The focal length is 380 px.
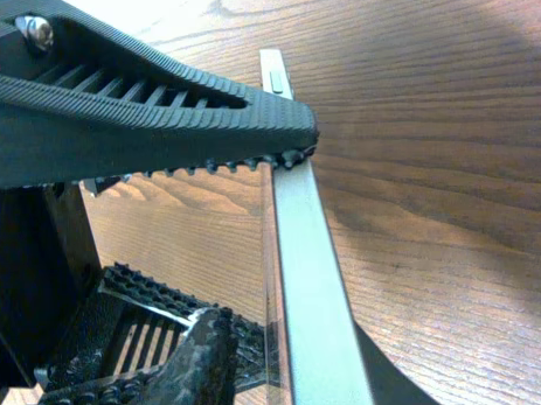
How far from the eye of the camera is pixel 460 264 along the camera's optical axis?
0.194m

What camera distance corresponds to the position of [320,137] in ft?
0.920

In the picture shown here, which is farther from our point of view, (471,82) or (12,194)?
(471,82)

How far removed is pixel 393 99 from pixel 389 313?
136 mm

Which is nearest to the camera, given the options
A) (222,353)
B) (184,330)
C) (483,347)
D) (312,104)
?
(222,353)

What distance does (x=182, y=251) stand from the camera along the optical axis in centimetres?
34.0

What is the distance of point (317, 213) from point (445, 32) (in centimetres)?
22.3

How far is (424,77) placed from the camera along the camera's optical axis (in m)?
0.242

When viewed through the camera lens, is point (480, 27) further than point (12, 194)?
Yes

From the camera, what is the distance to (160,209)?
1.262ft

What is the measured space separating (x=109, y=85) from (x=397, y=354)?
0.618ft

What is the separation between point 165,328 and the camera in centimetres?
13.6

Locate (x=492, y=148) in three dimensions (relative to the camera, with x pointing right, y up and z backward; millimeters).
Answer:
(117, 29, -203)

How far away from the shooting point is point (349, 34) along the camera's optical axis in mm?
296

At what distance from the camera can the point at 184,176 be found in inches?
14.84

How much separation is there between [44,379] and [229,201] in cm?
21.7

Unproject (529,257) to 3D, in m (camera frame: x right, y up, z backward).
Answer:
(0.119, -0.025, -0.177)

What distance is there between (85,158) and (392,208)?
197mm

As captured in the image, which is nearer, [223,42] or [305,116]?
[305,116]

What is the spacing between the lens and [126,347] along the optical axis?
128 mm

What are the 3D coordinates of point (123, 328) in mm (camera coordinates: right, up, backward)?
(-52, -45, -134)

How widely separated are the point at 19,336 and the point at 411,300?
0.177m

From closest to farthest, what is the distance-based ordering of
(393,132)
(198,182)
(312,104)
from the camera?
(393,132)
(312,104)
(198,182)
